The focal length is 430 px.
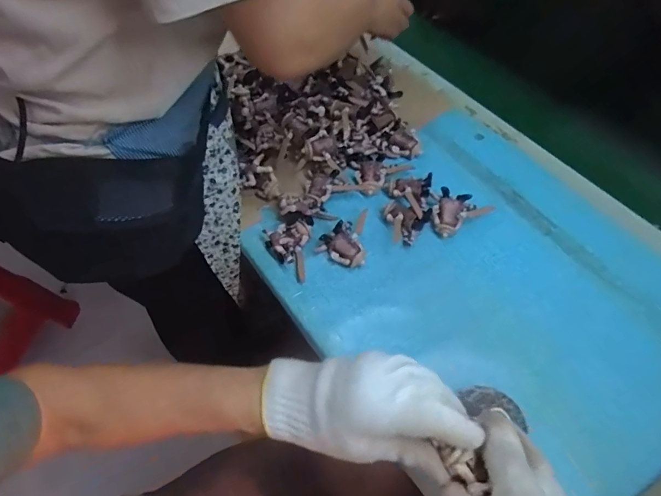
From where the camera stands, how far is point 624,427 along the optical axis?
0.473 m

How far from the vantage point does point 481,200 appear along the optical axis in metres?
0.602

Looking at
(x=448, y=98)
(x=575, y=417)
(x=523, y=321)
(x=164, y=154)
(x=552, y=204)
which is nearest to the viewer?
(x=164, y=154)

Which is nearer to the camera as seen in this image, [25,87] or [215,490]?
[25,87]

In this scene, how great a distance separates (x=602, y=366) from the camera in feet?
1.665

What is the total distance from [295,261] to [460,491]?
30.9 centimetres

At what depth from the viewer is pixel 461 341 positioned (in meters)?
0.517

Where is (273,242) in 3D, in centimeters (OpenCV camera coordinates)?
(-7.4, -0.7, 54.2)

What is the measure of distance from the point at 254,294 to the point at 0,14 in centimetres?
46.7

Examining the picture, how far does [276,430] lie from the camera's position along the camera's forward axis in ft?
1.158

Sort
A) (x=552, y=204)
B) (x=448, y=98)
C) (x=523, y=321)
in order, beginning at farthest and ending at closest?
(x=448, y=98) → (x=552, y=204) → (x=523, y=321)

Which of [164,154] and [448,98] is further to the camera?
[448,98]

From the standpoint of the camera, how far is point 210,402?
35.5 centimetres

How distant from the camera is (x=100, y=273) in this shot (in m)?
0.437

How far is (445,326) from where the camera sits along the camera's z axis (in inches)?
20.57

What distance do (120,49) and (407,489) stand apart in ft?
2.002

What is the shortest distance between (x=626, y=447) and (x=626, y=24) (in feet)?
2.261

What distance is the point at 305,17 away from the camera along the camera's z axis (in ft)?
1.197

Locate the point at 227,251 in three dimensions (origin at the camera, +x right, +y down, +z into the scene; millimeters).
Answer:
(-141, 5, 575)

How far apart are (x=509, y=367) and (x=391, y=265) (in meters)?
0.175

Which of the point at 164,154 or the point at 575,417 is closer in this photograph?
the point at 164,154

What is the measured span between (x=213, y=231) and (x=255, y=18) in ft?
0.918

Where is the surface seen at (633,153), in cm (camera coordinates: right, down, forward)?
(59.2, -18.6, 91.1)
